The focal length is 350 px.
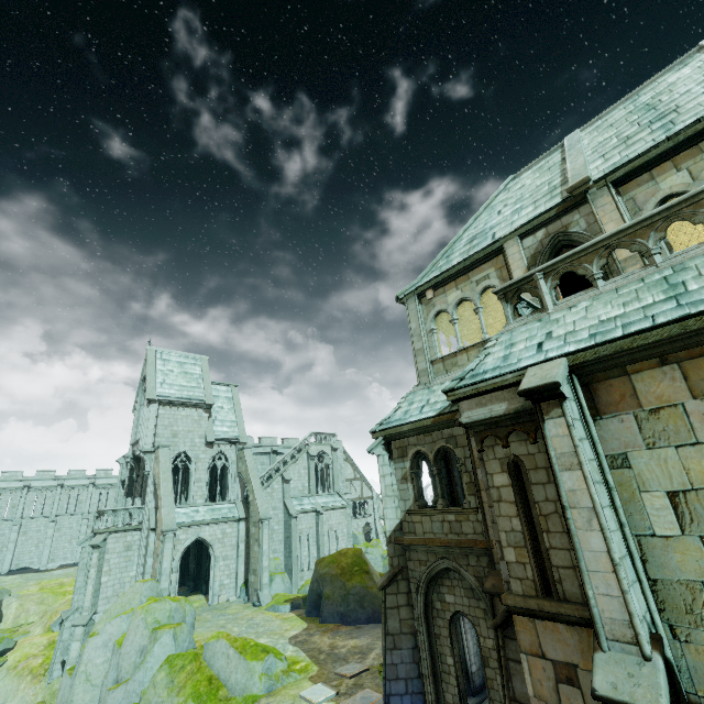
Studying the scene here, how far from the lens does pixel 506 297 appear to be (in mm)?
9133

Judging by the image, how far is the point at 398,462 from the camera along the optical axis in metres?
12.3

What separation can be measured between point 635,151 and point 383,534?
46112 millimetres

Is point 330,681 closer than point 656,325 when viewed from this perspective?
No

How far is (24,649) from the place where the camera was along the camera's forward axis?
80.9ft

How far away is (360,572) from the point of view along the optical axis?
73.3 feet

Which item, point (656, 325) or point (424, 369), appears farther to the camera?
point (424, 369)

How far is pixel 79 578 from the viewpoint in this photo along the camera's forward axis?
25234 millimetres

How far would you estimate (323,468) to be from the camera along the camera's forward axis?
39.2 m

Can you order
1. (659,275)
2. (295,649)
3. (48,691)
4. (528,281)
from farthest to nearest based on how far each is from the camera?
(48,691), (295,649), (528,281), (659,275)

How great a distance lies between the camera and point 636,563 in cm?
540

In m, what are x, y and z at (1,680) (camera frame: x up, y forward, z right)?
(-21.13, 22.66, -22.55)

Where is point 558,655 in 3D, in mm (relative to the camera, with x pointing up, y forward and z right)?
(-5270, 6121, 3587)

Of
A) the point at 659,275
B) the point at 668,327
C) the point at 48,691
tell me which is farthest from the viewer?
the point at 48,691

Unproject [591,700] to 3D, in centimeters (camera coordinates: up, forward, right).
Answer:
(-562, 568, 386)

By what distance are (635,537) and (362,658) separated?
15.3m

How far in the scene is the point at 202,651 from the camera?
16203 millimetres

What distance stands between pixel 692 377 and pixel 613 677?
4449mm

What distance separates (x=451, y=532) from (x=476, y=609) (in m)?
1.97

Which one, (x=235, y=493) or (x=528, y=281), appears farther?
(x=235, y=493)

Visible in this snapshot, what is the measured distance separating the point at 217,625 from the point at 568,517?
81.2ft

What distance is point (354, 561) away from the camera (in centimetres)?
2341

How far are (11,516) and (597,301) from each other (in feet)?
224
